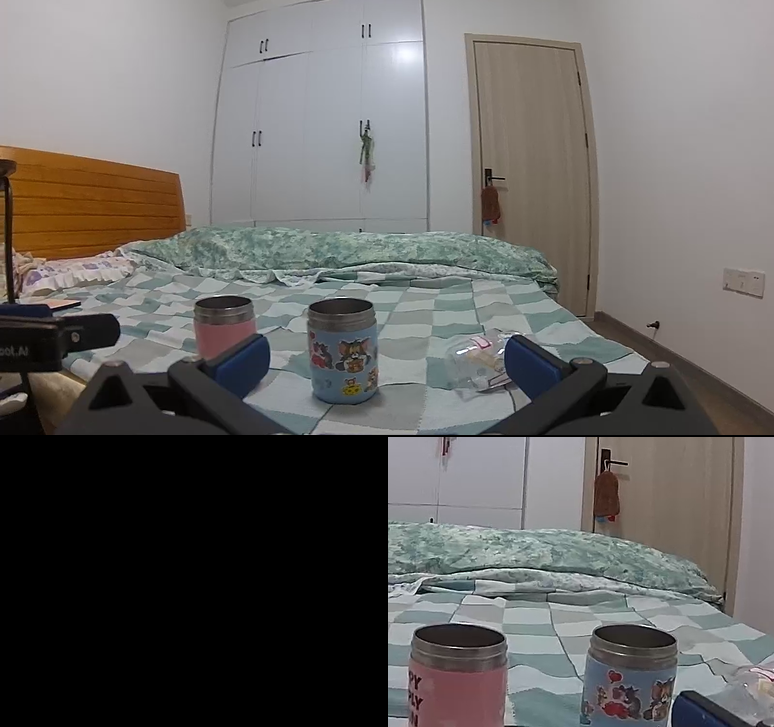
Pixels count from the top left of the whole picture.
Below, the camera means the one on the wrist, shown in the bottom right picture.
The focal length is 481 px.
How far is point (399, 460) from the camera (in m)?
2.354
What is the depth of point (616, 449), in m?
2.419
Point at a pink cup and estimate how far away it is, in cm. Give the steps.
Location: (457, 699)
Opposite edges: (408, 696), (505, 700)
Apparent span = sqrt((505 - 408)**2 + (700 - 696)**2) = 97 px
Physical span ~ 7.9 cm
Distance from the camera = focal length * physical span / apparent span = 481 * 7.9 / 97 = 39.2 cm
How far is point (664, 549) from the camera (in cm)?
249.1
